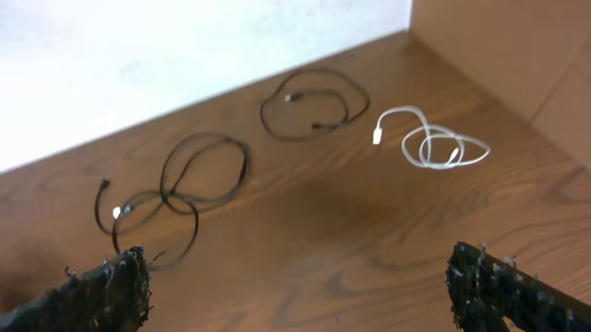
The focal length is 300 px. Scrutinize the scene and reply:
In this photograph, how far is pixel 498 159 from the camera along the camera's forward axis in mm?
538

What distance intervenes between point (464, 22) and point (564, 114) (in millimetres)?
273

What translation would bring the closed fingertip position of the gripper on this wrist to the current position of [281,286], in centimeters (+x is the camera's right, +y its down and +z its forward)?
(-1.8, 15.4, 37.0)

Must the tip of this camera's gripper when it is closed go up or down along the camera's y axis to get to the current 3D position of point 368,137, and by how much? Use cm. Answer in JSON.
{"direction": "up", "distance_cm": 9.0}

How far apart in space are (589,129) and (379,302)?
1.433ft

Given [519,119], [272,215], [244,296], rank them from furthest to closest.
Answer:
1. [519,119]
2. [272,215]
3. [244,296]

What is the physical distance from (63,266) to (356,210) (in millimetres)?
544

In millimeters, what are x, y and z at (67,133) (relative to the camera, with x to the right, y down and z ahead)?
(-534, -75, 704)

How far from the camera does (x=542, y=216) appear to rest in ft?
1.525

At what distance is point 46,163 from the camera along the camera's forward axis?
2.359 ft

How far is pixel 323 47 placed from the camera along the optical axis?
0.795 meters

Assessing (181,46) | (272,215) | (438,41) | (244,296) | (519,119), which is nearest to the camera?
(244,296)

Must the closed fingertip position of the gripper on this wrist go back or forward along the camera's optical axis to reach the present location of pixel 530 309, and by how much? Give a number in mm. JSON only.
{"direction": "back", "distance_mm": 33}

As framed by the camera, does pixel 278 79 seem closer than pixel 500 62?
No

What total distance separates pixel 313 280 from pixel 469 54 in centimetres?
58.7

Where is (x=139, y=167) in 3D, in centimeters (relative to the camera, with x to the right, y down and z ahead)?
(-34.0, 0.6, 66.4)

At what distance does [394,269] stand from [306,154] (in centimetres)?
27.4

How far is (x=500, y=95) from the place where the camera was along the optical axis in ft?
2.015

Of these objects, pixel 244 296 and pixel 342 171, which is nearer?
pixel 244 296

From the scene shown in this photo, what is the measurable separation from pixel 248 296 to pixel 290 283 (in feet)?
0.221

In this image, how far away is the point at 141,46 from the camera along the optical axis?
0.629 meters

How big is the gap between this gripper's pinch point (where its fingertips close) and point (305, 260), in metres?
0.407

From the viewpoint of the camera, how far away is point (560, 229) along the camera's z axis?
1.475ft

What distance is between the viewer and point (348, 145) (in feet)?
2.010

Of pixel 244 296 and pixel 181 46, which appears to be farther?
pixel 181 46

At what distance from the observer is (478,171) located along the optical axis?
20.85 inches

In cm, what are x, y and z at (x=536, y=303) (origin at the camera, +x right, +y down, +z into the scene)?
(5.0, 2.9, 6.1)
